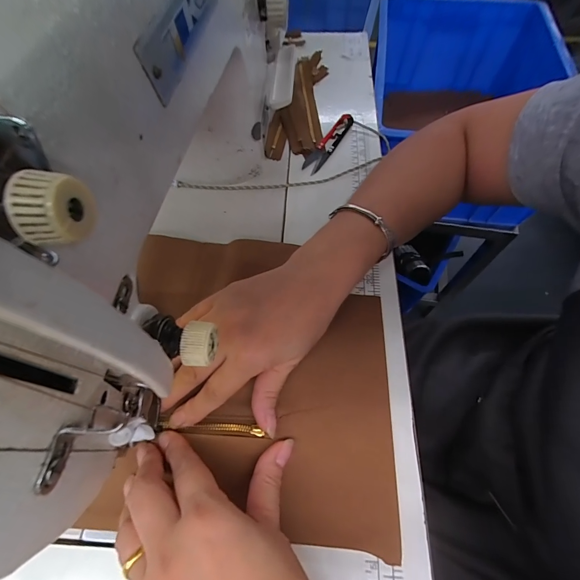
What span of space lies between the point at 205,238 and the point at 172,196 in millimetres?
74

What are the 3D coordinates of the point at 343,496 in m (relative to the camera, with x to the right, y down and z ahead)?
(0.036, 0.141, 0.212)

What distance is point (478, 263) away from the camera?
0.761 metres

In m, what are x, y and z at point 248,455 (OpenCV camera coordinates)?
(-0.031, 0.122, 0.229)

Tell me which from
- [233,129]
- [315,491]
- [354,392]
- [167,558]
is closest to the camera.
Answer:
[167,558]

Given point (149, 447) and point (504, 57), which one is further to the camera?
point (504, 57)

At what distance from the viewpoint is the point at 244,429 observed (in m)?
0.237

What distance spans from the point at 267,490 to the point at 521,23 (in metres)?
1.054

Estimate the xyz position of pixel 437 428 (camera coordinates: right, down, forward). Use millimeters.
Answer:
(189, 177, 397)

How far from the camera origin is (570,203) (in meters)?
0.239

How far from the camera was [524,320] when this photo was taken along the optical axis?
0.406 m

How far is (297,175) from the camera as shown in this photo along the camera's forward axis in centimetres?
36.2

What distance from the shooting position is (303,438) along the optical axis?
0.229 metres

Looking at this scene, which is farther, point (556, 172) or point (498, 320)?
point (498, 320)

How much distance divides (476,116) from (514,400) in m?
0.300

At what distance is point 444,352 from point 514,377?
0.078 meters

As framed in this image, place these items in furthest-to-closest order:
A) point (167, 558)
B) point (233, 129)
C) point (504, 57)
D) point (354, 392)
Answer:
point (504, 57) → point (233, 129) → point (354, 392) → point (167, 558)

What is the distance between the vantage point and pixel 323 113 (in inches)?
26.44

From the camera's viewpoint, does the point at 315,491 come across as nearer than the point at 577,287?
Yes

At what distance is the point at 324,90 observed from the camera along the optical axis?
59.0cm

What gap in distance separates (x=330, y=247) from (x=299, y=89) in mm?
308

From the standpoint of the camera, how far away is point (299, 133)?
0.393 meters

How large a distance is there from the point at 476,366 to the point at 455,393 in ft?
0.150
